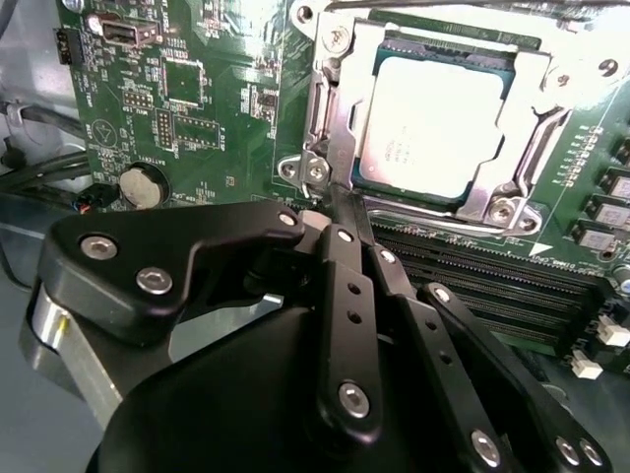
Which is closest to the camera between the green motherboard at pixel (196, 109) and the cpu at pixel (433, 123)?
the cpu
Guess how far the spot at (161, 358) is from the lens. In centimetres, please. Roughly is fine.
7 cm
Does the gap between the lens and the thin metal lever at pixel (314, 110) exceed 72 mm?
yes
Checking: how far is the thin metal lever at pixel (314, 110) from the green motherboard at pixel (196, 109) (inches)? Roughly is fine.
2 in
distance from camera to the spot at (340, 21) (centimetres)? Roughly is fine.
12 cm
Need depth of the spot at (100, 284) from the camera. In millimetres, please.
65 mm
